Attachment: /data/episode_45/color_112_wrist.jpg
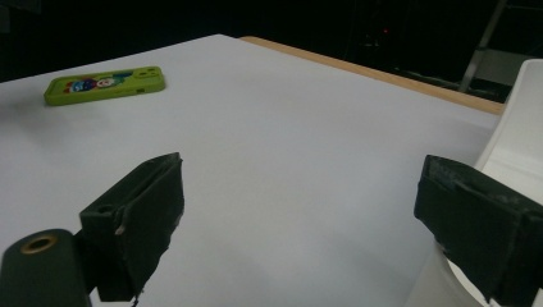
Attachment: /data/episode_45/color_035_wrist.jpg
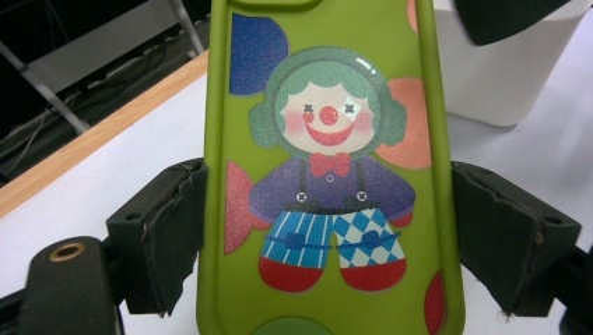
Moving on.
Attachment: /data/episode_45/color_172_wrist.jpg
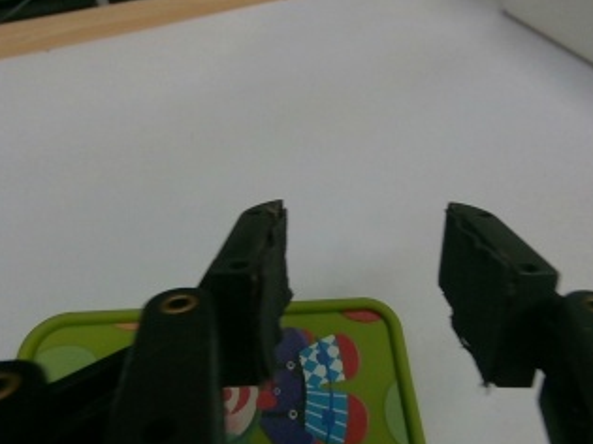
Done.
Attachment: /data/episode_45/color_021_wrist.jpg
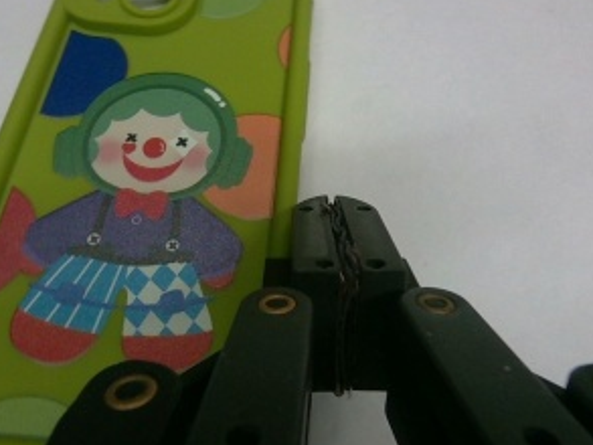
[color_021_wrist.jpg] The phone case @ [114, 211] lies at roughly 10 centimetres from the camera.
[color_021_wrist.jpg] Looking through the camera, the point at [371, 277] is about 7 centimetres away.
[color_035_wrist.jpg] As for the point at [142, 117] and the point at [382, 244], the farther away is the point at [142, 117].
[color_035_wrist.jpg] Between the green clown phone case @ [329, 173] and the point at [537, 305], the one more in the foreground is the point at [537, 305].
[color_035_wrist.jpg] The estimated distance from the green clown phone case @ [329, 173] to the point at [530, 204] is 5 centimetres.
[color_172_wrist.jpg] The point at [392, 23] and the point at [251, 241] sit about 33 centimetres from each other.
